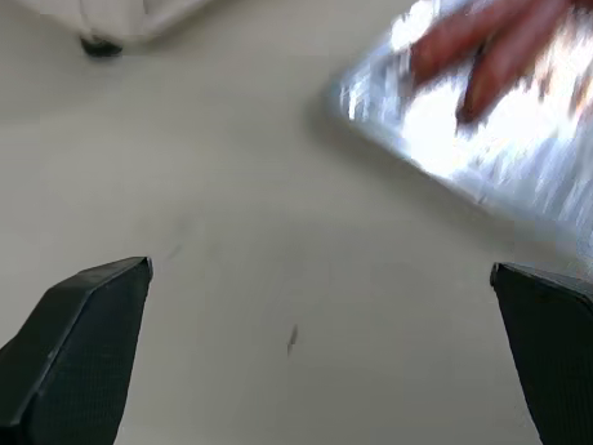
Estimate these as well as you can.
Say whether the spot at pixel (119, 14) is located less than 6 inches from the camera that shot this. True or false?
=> False.
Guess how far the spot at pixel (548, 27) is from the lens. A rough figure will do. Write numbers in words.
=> Ten inches.
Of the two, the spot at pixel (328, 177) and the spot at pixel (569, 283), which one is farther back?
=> The spot at pixel (328, 177).
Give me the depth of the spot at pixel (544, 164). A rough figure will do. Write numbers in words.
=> Eight inches.
